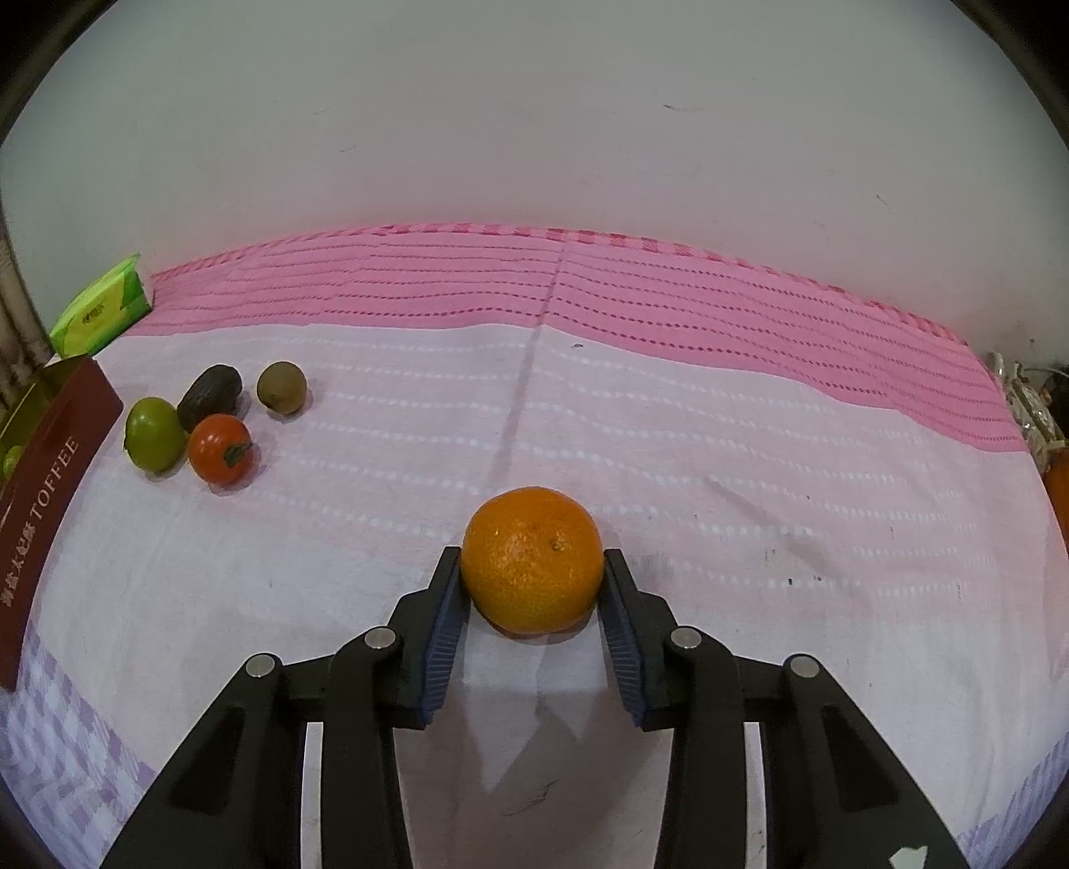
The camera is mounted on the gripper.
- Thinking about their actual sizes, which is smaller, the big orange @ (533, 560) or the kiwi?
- The kiwi
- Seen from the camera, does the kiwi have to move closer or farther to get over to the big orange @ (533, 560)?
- Closer
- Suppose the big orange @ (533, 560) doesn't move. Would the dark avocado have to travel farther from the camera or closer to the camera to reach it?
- Closer
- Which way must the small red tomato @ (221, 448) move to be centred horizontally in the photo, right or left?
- Right
